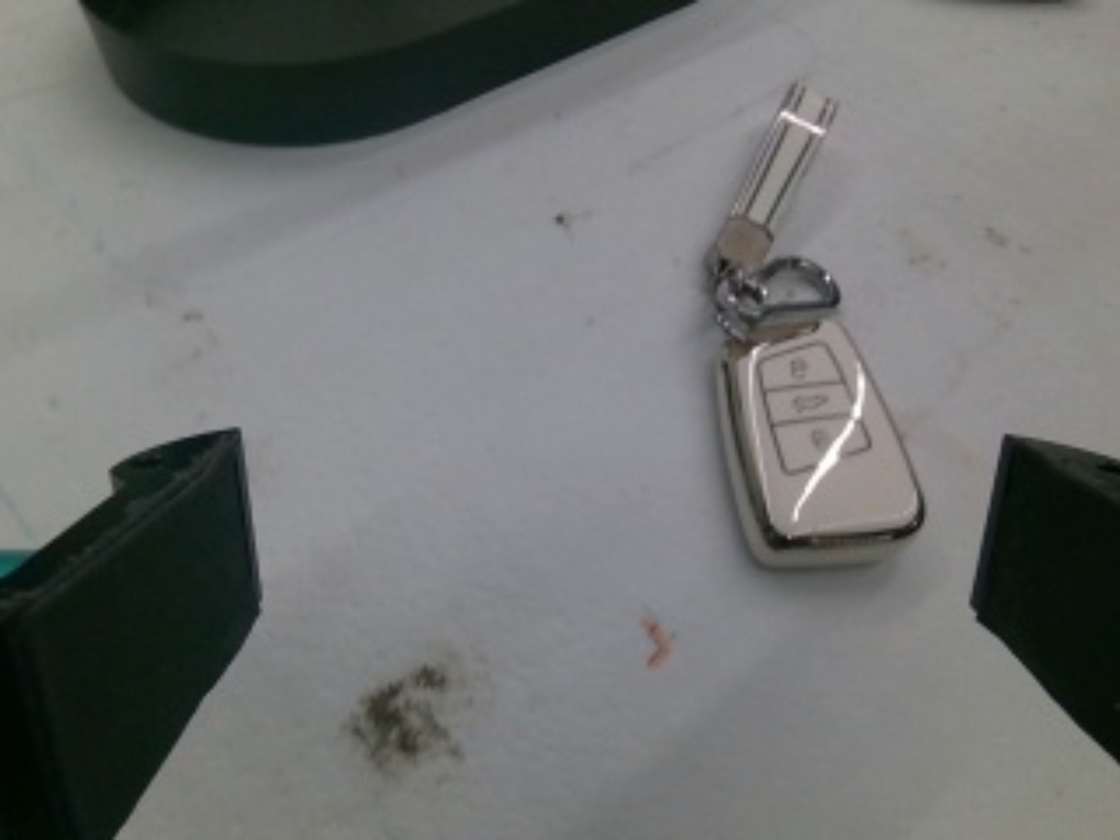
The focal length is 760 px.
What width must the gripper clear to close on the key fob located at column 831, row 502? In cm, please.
4.2
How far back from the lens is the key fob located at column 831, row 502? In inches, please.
6.9
